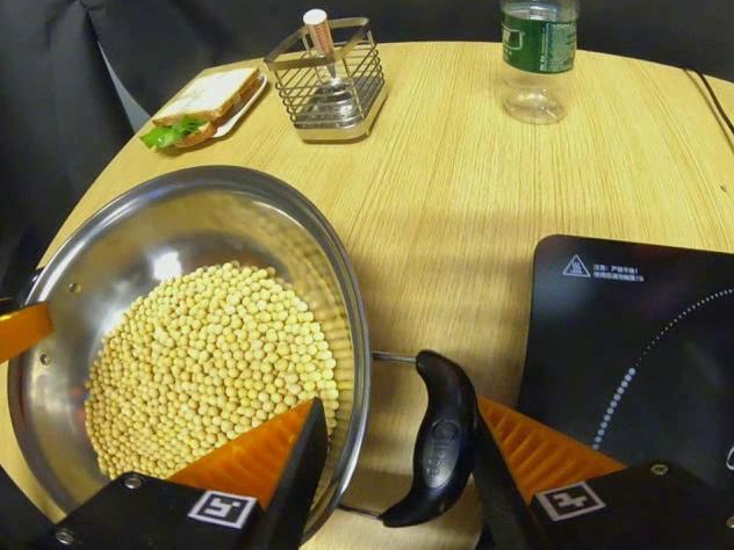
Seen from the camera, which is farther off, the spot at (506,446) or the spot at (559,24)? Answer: spot at (559,24)
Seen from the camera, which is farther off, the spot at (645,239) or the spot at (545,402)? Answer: spot at (645,239)
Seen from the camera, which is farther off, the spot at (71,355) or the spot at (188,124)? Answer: spot at (188,124)
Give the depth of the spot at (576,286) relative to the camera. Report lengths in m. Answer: 0.163
